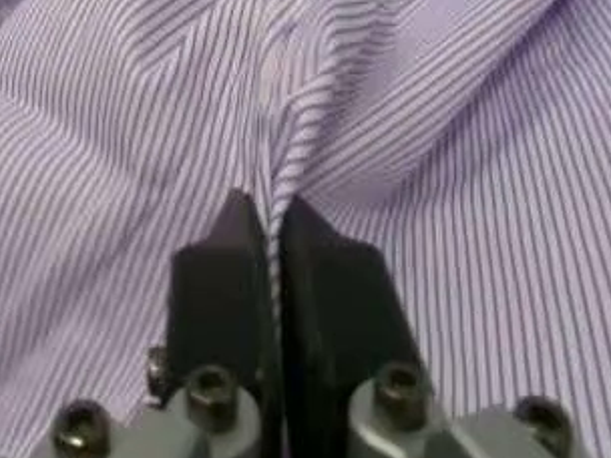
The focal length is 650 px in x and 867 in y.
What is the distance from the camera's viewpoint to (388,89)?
151 mm

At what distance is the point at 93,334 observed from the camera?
0.14 metres

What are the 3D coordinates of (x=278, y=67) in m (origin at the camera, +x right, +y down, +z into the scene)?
(-0.006, -0.027, 0.145)

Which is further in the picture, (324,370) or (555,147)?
(555,147)

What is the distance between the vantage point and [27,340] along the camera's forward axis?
5.67 inches

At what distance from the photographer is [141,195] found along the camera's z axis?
146 mm

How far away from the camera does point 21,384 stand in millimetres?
142

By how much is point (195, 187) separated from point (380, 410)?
0.07 meters

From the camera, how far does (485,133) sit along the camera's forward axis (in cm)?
16.2

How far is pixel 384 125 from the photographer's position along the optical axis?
148mm

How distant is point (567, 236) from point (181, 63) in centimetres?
9.0

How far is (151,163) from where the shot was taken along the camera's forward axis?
0.480ft

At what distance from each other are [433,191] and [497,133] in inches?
0.78

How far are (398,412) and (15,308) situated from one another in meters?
0.10

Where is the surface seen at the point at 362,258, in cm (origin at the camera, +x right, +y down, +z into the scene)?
(0.9, 0.4, 11.8)

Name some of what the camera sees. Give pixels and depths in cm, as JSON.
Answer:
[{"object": "shirt", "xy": [469, 55], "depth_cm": 15.7}]

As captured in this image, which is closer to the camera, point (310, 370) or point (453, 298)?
point (310, 370)
